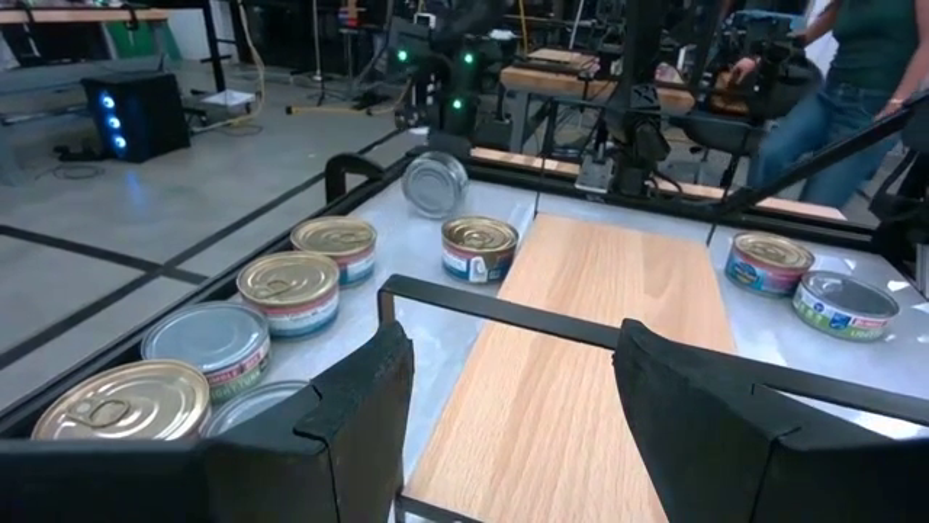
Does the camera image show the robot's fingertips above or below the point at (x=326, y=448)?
above
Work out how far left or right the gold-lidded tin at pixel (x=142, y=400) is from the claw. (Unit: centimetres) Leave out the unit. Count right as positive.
-21.9
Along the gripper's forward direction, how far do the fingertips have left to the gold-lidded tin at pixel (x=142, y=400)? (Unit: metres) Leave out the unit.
0.153
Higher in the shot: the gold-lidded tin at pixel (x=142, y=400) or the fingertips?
the fingertips
